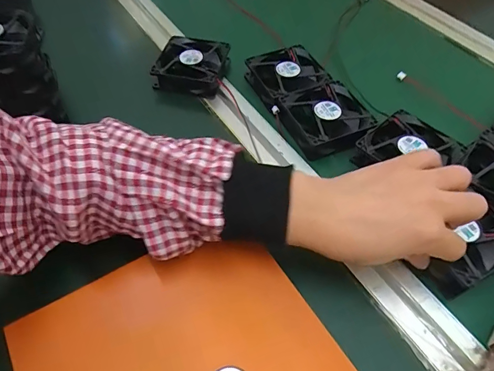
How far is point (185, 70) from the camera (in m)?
0.460
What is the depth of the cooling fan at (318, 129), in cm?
41.8
